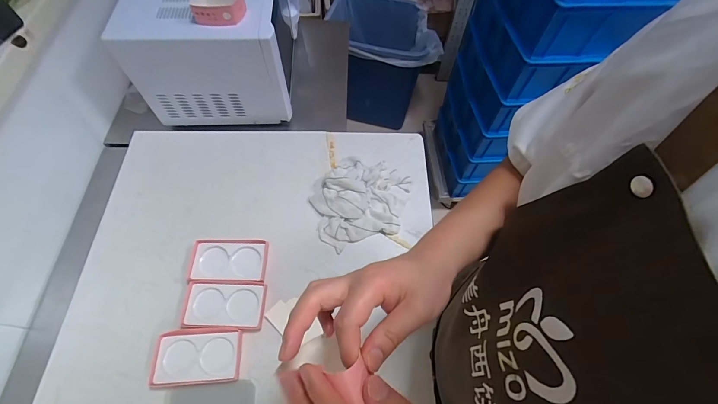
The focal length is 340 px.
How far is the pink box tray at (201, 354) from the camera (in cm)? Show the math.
Edge pixels: (153, 359), (241, 353)
Physical span ≈ 15.6 cm
Apparent span = sqrt((241 - 153)^2 + (359 - 353)^2) = 88 px
Depth = focal length * physical span / apparent span = 340 * 15.6 / 88 = 60.3 cm
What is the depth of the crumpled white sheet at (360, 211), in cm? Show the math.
Edge pixels: (308, 198), (408, 198)
Physical span ≈ 22.0 cm
Apparent span = 408 - 308 = 100 px
Depth = focal length * physical span / apparent span = 340 * 22.0 / 100 = 74.8 cm
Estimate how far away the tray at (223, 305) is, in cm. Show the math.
Edge pixels: (185, 302), (264, 305)
Physical span ≈ 15.0 cm
Apparent span = sqrt((264 - 185)^2 + (305 - 302)^2) = 79 px
Depth = focal length * physical span / apparent span = 340 * 15.0 / 79 = 64.6 cm
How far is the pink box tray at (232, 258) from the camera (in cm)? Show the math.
Edge pixels: (191, 260), (266, 261)
Physical span ≈ 15.2 cm
Apparent span = sqrt((266 - 191)^2 + (261 - 260)^2) = 75 px
Depth = focal length * physical span / apparent span = 340 * 15.2 / 75 = 68.9 cm
